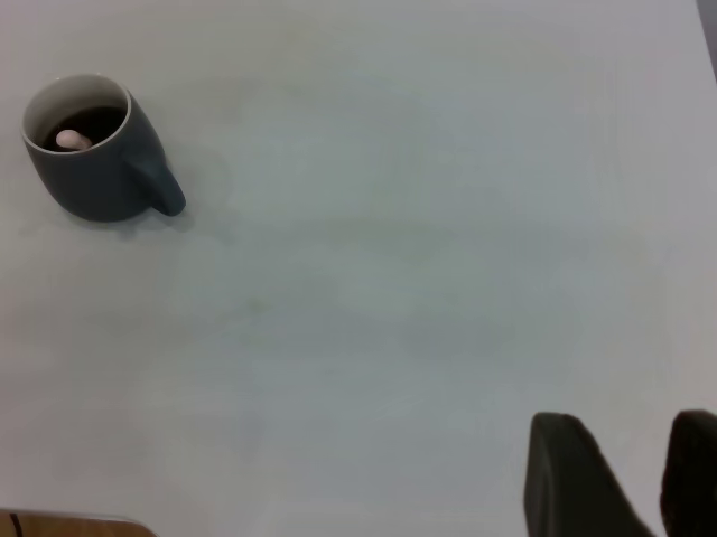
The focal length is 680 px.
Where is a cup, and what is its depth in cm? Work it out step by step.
Position in the image: (95, 180)
Edges: (43, 184), (154, 129)
Size in pixels = sqrt((154 - 43)^2 + (184 - 129)^2) = 124 px
True size: about 9.3 cm
Depth = focal length * true size / size in pixels = 680 * 9.3 / 124 = 51.0 cm
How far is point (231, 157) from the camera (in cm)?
60.3
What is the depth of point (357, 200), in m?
0.58
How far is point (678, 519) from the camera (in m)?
0.12
